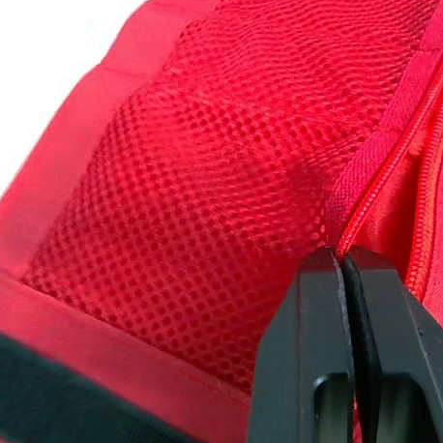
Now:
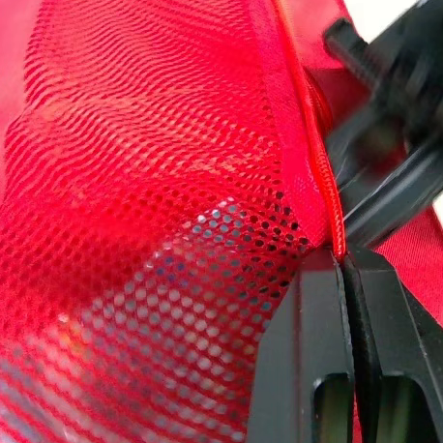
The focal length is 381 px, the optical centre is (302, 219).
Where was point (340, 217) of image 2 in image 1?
moved
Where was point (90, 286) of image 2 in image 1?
hidden
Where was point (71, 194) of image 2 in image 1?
hidden
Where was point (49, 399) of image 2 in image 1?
out of view
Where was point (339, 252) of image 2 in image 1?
on the gripper
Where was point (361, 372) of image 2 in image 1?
on the gripper
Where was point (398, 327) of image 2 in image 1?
on the gripper
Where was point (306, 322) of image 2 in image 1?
on the gripper
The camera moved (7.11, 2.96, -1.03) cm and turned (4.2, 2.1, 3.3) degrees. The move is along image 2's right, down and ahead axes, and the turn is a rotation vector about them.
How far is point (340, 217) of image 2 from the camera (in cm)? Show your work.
Same point in image 1: it moved, so can't triangulate
Depth by eye ≈ 9.3 cm
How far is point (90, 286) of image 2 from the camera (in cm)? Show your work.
Same point in image 1: hidden, so can't triangulate
Depth by eye ≈ 10.7 cm
